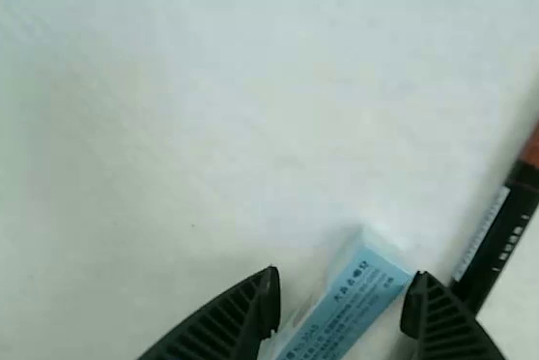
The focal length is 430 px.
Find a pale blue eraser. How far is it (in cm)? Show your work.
Location: (326, 329)
Edge pixels: (307, 304), (353, 344)
Apparent size = √((353 - 307)² + (344 - 304)²) = 61 px
True size ≈ 1.9 cm
Depth = focal length · true size / apparent size = 430 · 1.9 / 61 = 13.4 cm
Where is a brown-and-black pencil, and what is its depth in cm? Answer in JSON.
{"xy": [510, 214], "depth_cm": 12.0}
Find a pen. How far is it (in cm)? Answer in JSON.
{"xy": [529, 183], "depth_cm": 11.6}
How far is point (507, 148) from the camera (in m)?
0.125
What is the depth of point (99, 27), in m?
0.132
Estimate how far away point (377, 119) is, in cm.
12.8
